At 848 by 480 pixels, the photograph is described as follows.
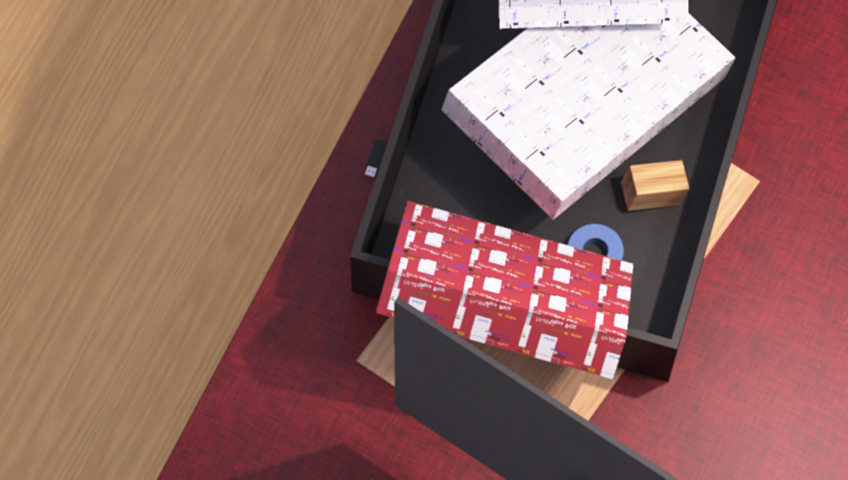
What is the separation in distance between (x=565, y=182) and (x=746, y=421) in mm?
362

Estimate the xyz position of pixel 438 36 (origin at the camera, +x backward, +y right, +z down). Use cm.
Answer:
(-366.0, 1.8, -25.3)

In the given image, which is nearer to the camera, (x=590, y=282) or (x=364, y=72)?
(x=590, y=282)

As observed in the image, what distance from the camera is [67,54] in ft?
14.946

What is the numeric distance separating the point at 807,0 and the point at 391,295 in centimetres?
73.3

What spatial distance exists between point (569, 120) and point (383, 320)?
332 mm

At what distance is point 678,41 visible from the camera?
3.613 metres

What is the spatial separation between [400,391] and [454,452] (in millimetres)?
174

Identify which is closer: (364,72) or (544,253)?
(544,253)

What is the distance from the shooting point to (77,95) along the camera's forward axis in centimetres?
453.0

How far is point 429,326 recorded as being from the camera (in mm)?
3111

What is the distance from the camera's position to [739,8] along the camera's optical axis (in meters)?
3.734

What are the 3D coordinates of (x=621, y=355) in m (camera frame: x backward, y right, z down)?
(-3.516, 0.236, 0.138)

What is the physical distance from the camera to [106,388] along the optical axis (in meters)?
4.356

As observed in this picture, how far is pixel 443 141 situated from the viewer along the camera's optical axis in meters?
3.664

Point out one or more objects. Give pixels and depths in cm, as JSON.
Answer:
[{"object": "USB stick", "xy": [375, 157], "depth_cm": 365.0}, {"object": "box", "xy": [511, 289], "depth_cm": 341.1}]

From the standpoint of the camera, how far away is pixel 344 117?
4.519 metres

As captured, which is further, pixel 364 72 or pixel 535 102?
pixel 364 72
